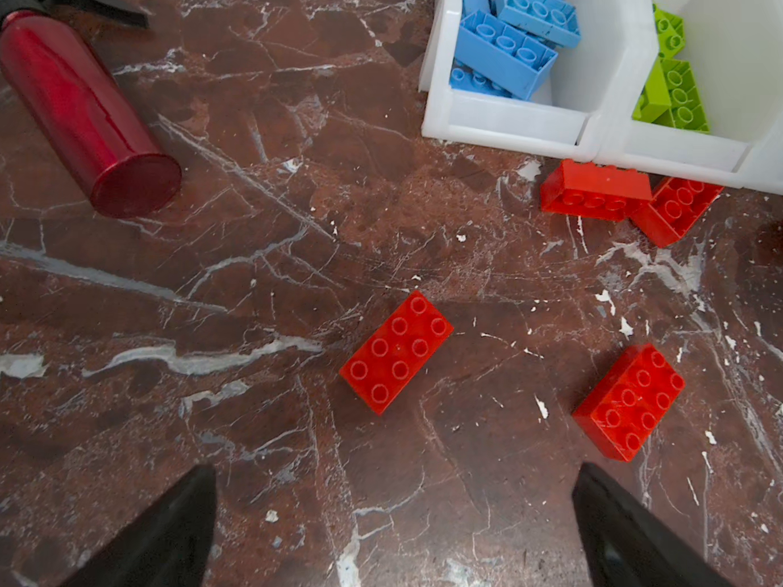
**Question:** On the horizontal interval spanning the centers of the red plastic lego brick at (379, 370) and the lime green studded plastic brick at (670, 24), which end, right or left, is the lime green studded plastic brick at (670, 24) at?
[A] left [B] right
**Answer:** B

**Question:** If a photographer sorted just the red plastic lego brick at (379, 370) and the lime green studded plastic brick at (670, 24) into near and far layers, would the red plastic lego brick at (379, 370) go in the background or the foreground?
[A] the background [B] the foreground
**Answer:** B

**Question:** Coming at the red plastic lego brick at (379, 370) from the side opposite the lime green lego at (655, 103): is that the right or left in the camera image?
[A] right [B] left
**Answer:** B

**Question:** Judging sizes from this photo as if everything were the same distance away, would you underestimate or overestimate the size of the red plastic lego brick at (379, 370) relative to the lime green studded plastic brick at (670, 24)?
[A] overestimate [B] underestimate
**Answer:** A

